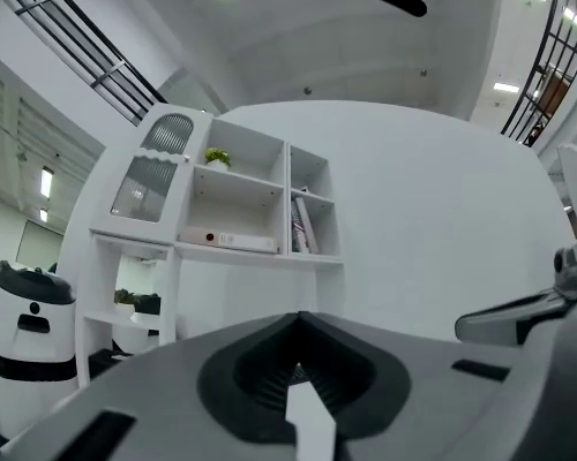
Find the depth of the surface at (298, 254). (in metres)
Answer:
0.687 metres.
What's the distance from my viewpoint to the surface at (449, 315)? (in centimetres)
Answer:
68.7 centimetres.
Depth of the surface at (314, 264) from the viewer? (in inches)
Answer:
30.2 inches.
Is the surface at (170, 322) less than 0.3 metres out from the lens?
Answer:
No.
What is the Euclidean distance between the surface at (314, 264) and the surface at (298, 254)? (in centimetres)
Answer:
12.6 centimetres.
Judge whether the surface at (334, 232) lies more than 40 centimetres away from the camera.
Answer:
Yes.
